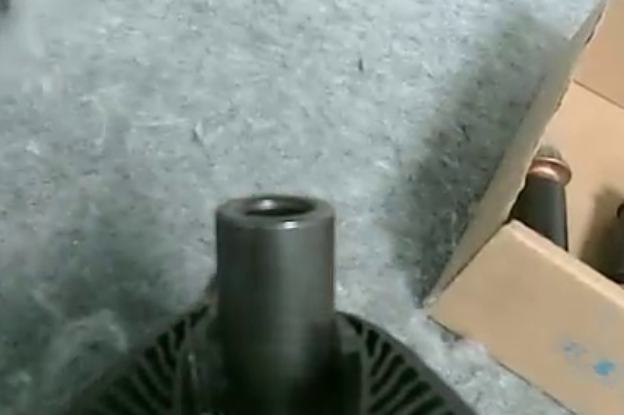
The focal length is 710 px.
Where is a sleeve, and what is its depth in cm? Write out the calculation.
Position in the image: (275, 288)
Edges: (214, 319), (335, 314)
Span in pixels = sqrt((335 - 214)^2 + (319 - 314)^2) = 121 px
Physical span ≈ 2.0 cm
Distance = focal length * physical span / span in pixels = 710 * 2.0 / 121 = 11.7 cm
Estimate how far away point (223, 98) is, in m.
0.239
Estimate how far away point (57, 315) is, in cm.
18.1
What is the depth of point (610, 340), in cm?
18.0
